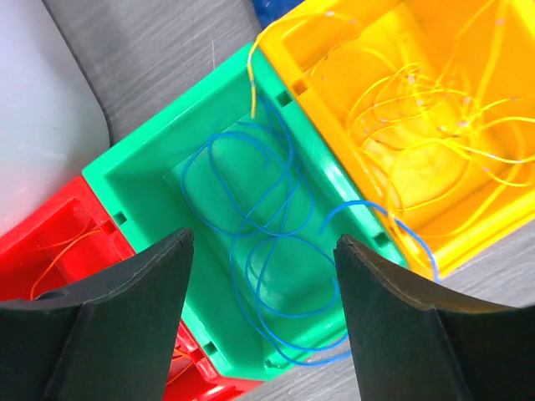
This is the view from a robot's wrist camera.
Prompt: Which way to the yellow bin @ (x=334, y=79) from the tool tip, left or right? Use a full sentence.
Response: To grasp the yellow bin @ (x=334, y=79), the jaws have to slide right.

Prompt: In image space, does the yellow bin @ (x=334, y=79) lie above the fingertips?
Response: Yes.

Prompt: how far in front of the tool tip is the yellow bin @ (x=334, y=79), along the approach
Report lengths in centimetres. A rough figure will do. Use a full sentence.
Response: Ignoring sideways offset, the yellow bin @ (x=334, y=79) is ahead of the fingertips along the approach axis by 14 cm.

